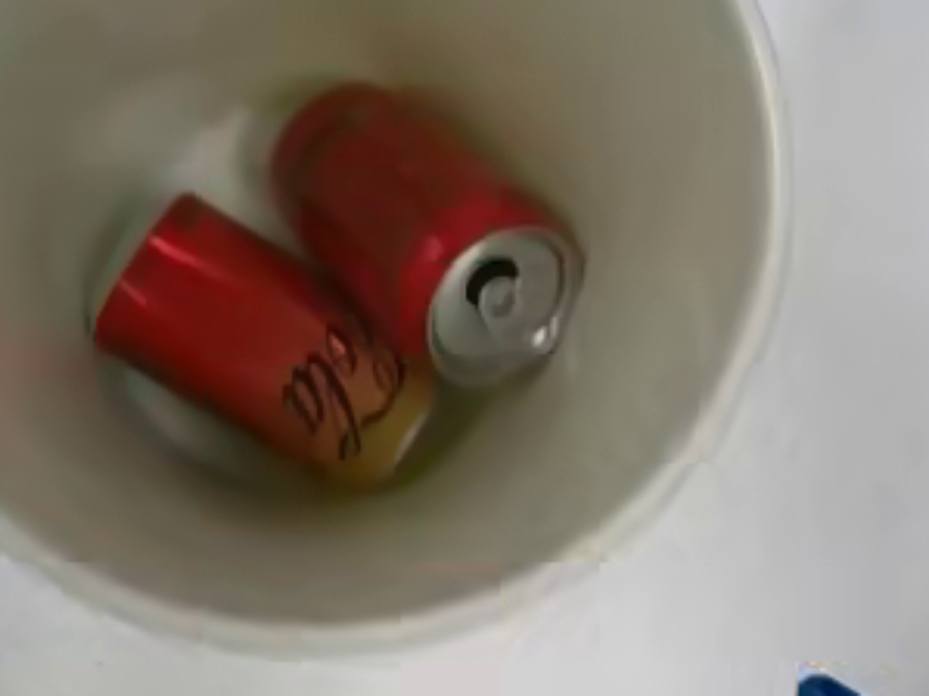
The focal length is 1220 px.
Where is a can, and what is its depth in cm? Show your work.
Location: (411, 222)
Endpoints: (361, 307), (484, 159)
Span in pixels = √((484 - 361)² + (307 - 159)²) = 192 px
Physical span ≈ 6.3 cm
Distance from the camera = focal length × physical span / span in pixels = 1220 × 6.3 / 192 = 40.0 cm
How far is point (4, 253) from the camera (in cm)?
36.1
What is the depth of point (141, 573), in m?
0.27
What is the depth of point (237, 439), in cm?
46.7
